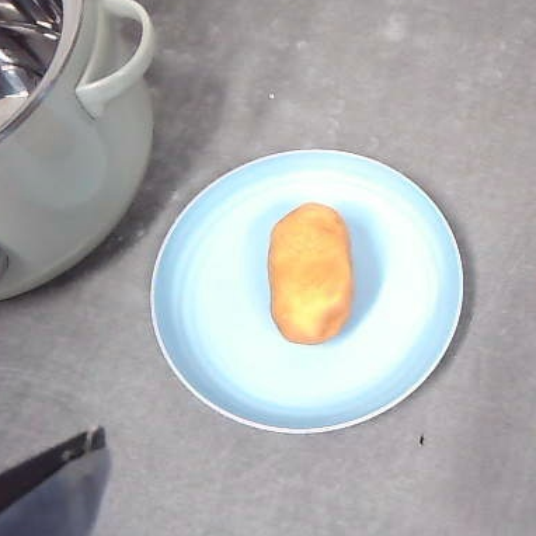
Prompt: Planning a pinch grasp on the potato near <310, 272>: how wide is it?
A: 194 millimeters
B: 100 millimeters
C: 51 millimeters
Response: C

Prompt: What depth does the camera see the potato near <310, 272> at?
A: 175 millimeters
B: 368 millimeters
Response: B

